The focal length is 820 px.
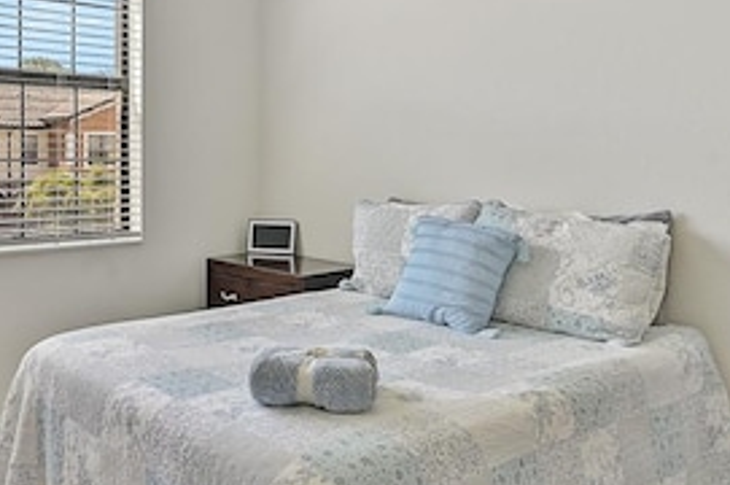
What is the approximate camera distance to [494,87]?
11.1ft

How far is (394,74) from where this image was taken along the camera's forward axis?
3703 mm

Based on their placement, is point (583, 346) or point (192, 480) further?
point (583, 346)

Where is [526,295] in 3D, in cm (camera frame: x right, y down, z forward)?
(51, 16, 288)

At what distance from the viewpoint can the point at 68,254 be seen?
344cm

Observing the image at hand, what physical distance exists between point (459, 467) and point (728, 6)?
72.8 inches

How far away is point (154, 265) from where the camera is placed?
12.5ft

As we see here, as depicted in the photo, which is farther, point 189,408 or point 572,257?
point 572,257

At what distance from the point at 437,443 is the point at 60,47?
96.6 inches

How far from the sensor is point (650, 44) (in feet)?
9.83

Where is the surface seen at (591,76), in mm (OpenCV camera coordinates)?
(798, -618, 3133)

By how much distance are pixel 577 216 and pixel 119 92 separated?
203 centimetres

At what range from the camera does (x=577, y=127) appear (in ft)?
10.4

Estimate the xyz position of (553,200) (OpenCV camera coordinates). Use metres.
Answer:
(0.68, -0.17, 3.27)

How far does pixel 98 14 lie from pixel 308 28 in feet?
3.48

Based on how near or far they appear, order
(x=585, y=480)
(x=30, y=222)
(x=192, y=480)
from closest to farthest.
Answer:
(x=192, y=480)
(x=585, y=480)
(x=30, y=222)

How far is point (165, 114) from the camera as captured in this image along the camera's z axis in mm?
3767

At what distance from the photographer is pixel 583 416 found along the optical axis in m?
2.24

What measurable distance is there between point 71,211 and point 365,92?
1.45 metres

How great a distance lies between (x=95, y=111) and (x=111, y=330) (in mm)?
1484

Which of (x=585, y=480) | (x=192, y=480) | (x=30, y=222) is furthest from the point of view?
(x=30, y=222)

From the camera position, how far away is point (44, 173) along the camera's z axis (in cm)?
335
